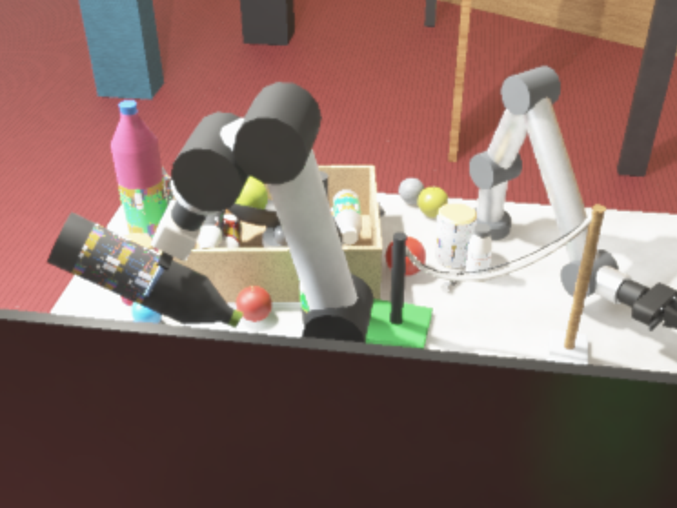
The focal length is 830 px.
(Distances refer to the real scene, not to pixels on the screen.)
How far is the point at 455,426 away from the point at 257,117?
475 mm

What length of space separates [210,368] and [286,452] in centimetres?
17.7

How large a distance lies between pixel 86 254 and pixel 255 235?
0.523 meters

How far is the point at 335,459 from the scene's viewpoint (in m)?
1.149

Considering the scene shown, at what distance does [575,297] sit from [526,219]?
44.8cm

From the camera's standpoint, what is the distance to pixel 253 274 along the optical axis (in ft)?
4.964

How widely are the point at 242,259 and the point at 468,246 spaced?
0.441 m

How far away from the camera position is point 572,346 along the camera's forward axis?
1411 millimetres

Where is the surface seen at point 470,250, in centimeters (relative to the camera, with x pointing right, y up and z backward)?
(24.9, 0.7, -156.9)

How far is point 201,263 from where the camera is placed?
1497 mm

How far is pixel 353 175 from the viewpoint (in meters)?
1.735

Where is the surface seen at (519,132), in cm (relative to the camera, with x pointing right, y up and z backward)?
(33.6, 22.6, -155.2)

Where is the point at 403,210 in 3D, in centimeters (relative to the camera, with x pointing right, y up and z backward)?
(14.1, 9.5, -181.1)

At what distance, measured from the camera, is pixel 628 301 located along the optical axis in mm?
1426

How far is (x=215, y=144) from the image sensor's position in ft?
3.613

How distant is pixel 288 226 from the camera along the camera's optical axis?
1173mm

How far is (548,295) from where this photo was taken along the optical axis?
1.563 meters

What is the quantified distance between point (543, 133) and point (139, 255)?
2.407 feet
